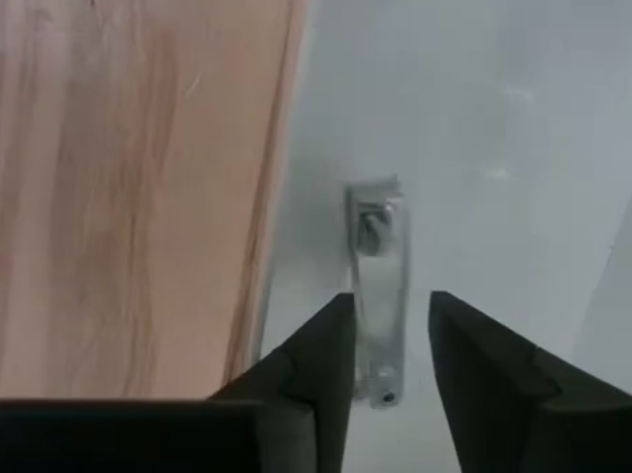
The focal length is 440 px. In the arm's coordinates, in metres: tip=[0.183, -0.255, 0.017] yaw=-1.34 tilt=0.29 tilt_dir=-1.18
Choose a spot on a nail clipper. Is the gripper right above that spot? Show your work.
Nail clipper: at (376, 290)
Going straight down, the gripper lands at: (364, 268)
Offset right in the image ≈ 0.004 m
Offset up in the image ≈ -0.008 m
Image right, in the arm's axes = (cos(yaw), sin(yaw)) = (cos(-1.34), sin(-1.34)) = (0.229, -0.973)
Image up, in the arm's axes = (-sin(yaw), cos(yaw)) = (0.973, 0.229)
Move = offset right * image right + offset up * image up = 0.004 * (0.229, -0.973) + (-0.008) * (0.973, 0.229) = (-0.007, -0.006) m
Goal = tip + move = (0.183, -0.255) + (-0.007, -0.006) = (0.176, -0.261) m
Length of the move = sqrt((-0.007)^2 + (-0.006)^2) = 0.009 m
Lined up (within 0.02 m)? 0.009 < 0.02, so yes
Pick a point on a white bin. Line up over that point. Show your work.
White bin: at (532, 147)
Going straight down, the gripper lands at: (364, 268)
Offset right in the image ≈ 0.054 m
Offset up in the image ≈ 0.036 m
Image right, in the arm's axes = (cos(yaw), sin(yaw)) = (cos(-1.34), sin(-1.34)) = (0.229, -0.973)
Image up, in the arm's axes = (-sin(yaw), cos(yaw)) = (0.973, 0.229)
Move = offset right * image right + offset up * image up = 0.054 * (0.229, -0.973) + 0.036 * (0.973, 0.229) = (0.047, -0.044) m
Goal = tip + move = (0.183, -0.255) + (0.047, -0.044) = (0.230, -0.299) m
Length of the move = sqrt(0.047^2 + (-0.044)^2) = 0.064 m
Lined up before moving (within 0.02 m)? 0.064 >= 0.02, so no
